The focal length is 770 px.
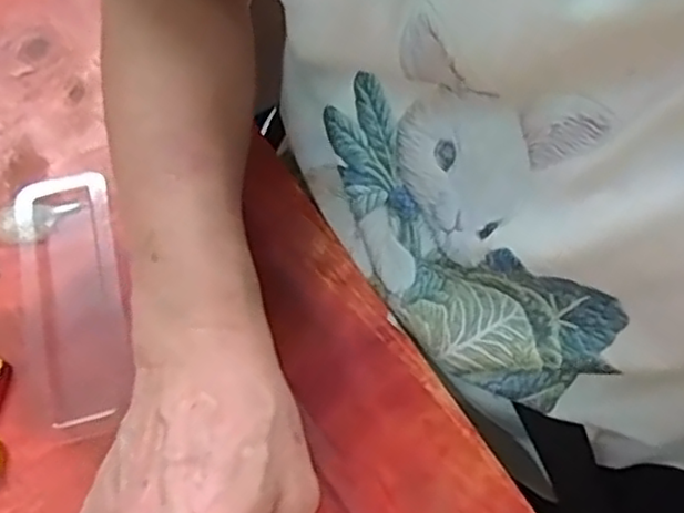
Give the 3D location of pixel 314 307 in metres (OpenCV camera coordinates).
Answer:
(-0.013, 0.025, 0.370)

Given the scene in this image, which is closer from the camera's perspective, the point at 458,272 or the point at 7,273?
the point at 458,272

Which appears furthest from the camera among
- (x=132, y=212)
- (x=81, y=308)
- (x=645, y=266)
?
(x=81, y=308)

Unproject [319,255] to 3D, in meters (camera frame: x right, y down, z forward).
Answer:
(-0.011, -0.001, 0.382)

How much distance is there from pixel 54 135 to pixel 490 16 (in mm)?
281

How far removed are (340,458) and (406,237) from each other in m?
0.101

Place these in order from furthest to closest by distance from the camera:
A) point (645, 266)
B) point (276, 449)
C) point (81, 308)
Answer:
1. point (81, 308)
2. point (276, 449)
3. point (645, 266)

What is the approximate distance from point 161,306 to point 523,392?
16.5 centimetres

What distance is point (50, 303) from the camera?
1.226 ft

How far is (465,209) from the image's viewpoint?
0.314m

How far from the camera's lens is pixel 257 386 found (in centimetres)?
28.0

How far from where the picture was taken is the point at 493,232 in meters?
0.296

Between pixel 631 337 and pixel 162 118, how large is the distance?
0.686ft

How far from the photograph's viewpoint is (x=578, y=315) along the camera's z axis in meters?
0.296

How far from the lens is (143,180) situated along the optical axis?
32.6cm

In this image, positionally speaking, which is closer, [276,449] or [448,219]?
[276,449]

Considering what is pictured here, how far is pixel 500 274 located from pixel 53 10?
13.07 inches

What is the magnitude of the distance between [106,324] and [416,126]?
0.564ft

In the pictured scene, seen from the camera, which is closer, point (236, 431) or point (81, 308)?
point (236, 431)

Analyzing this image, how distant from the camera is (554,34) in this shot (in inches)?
8.79

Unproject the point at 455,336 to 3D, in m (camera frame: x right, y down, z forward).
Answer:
(0.049, 0.035, 0.338)

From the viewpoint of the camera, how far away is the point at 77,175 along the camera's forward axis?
0.401 m

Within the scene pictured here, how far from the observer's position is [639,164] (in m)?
0.230
